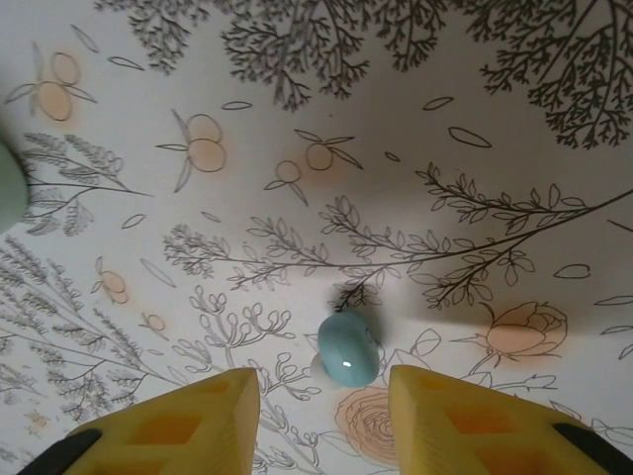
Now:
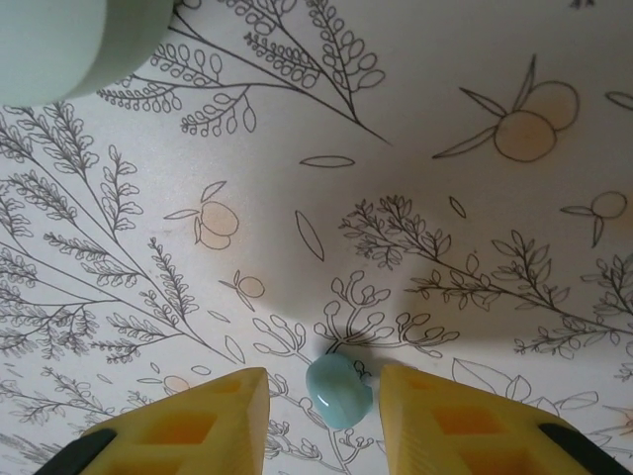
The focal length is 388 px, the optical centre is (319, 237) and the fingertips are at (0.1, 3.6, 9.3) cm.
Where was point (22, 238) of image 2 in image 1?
[45, 335]
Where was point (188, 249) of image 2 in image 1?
[112, 309]
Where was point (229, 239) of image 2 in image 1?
[126, 293]
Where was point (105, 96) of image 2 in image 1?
[30, 232]
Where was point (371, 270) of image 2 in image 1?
[202, 283]
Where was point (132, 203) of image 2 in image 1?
[74, 290]
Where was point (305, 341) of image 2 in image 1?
[209, 354]
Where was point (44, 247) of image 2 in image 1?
[56, 336]
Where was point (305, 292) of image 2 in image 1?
[182, 314]
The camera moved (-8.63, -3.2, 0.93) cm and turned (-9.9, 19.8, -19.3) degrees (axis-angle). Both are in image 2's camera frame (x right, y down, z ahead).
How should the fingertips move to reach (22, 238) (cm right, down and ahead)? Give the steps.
In image 1: (45, 335)
Lens distortion: small
Without the rotation = (45, 335) rotated by (9.9, -19.8, 19.3) degrees = (-244, 129)
Parallax in x = -244 - 22 = -266 px
Pixels from centre = -244 - 319 = -563 px
Depth = (focal length * move right - pixels from centre * move ahead) / parallax = (388 * (-8.63) - (-563) * 0.93) / (-266) = (-3348.44 - (-523.59)) / (-266) = -2824.85 / (-266) = 10.6 cm
Right of the camera ≈ -8.3 cm
Down from the camera ≈ 0.1 cm
From the fingertips = (right, down, depth) - fingertips = (-8.3, 0.1, 10.6) - (0.1, 3.6, 9.3) = (-8.4, -3.5, 1.3) cm
Between the fingers? no
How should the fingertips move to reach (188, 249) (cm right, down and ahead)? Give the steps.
In image 1: (112, 309)
Lens distortion: small
Without the rotation = (112, 309) rotated by (9.9, -19.8, 19.3) degrees = (-112, 131)
Parallax in x = -112 - 188 = -300 px
Pixels from centre = -112 - 319 = -431 px
Depth = (focal length * move right - pixels from centre * move ahead) / parallax = (388 * (-8.63) - (-431) * 0.93) / (-300) = (-3348.44 - (-400.83)) / (-300) = -2947.61 / (-300) = 9.8 cm
Right of the camera = (x - centre x) * depth / focal length = (188 - 319) * 9.8 / 388 = -3.3 cm
Down from the camera = (y - centre y) * depth / focal length = (249 - 237) * 9.8 / 388 = 0.3 cm
From the fingertips = (right, down, depth) - fingertips = (-3.3, 0.3, 9.8) - (0.1, 3.6, 9.3) = (-3.4, -3.3, 0.5) cm
Between the fingers? no
